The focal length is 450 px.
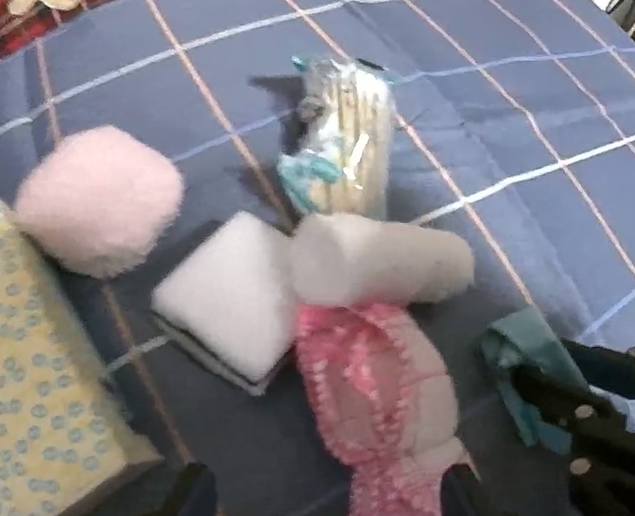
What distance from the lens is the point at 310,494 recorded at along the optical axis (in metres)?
0.16

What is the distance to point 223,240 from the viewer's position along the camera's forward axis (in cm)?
17.8

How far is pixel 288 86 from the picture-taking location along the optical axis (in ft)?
0.84

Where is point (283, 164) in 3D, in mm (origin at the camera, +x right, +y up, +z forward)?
(-15, 42, 196)

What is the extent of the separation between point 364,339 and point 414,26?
262 mm

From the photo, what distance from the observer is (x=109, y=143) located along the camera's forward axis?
0.19m

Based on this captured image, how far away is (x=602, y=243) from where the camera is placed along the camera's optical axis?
9.13 inches

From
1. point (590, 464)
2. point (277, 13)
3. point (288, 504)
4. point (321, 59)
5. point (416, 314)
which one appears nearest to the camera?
point (590, 464)

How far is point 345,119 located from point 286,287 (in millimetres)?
92

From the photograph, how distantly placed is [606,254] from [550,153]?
0.244 feet

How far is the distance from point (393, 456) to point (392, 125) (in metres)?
0.17

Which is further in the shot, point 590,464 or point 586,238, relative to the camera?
point 586,238

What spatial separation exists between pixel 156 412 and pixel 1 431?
71 mm

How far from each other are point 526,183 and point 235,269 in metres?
0.18

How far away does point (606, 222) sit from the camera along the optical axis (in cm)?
23.9

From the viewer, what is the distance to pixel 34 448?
11.4 cm

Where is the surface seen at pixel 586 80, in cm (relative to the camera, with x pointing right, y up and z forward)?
(21.7, 16.3, 30.1)

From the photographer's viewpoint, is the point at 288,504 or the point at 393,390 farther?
the point at 288,504

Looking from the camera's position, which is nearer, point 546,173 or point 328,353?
point 328,353

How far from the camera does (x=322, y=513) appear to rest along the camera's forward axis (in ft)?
0.53

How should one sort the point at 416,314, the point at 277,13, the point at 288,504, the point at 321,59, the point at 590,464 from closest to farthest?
the point at 590,464 → the point at 288,504 → the point at 416,314 → the point at 321,59 → the point at 277,13

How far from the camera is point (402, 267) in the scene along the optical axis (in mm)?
158

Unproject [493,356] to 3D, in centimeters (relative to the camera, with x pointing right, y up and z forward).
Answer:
(8.0, -4.2, 18.5)
